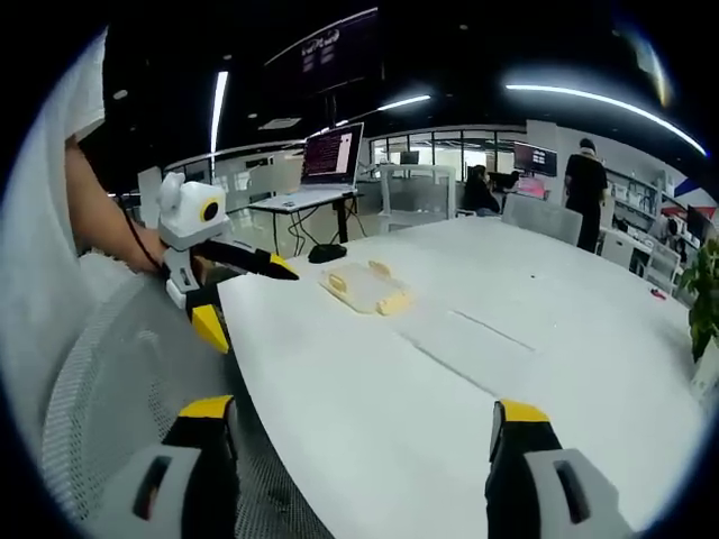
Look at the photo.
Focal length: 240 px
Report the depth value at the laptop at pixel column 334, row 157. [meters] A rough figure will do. 0.74 m
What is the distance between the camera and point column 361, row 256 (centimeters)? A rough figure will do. 60 cm
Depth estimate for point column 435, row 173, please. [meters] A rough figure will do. 1.16 m
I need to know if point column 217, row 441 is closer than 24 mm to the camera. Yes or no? no
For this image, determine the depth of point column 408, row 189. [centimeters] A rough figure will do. 127 cm
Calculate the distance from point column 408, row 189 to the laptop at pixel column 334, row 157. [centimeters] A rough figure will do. 66 cm
